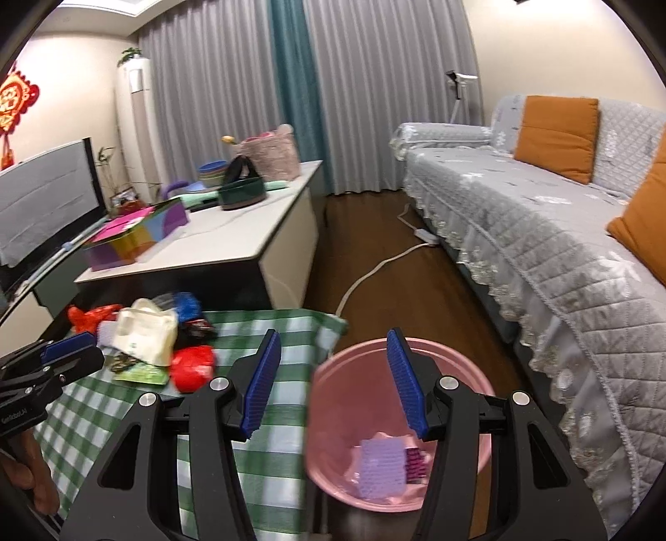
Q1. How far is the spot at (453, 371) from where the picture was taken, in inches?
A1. 12.4

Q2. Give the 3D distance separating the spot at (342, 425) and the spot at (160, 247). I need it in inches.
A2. 20.0

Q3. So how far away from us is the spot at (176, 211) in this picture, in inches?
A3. 21.7

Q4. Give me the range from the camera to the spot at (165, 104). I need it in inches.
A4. 63.7

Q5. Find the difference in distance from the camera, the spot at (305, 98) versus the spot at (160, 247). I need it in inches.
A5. 48.0

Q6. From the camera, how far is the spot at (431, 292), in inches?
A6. 34.5

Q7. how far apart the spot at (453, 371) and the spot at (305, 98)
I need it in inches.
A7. 81.9

